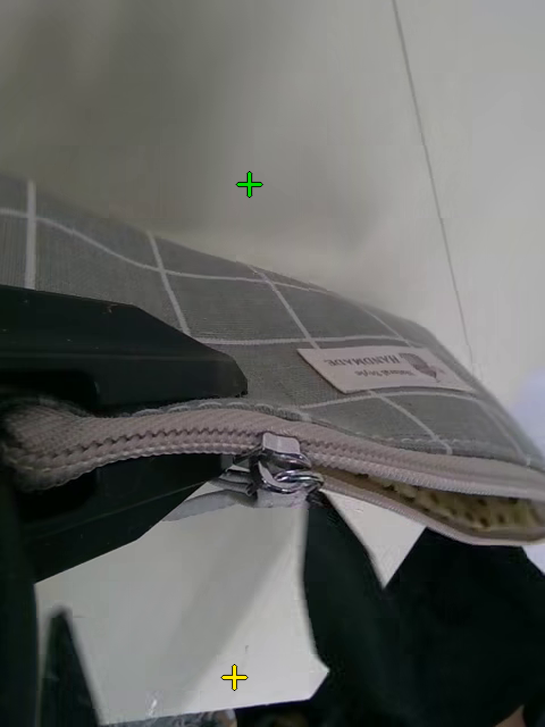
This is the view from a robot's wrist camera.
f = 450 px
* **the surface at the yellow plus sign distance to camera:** 34.1 centimetres
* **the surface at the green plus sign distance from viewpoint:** 17.9 centimetres
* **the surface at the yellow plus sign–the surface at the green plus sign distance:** 35.1 centimetres
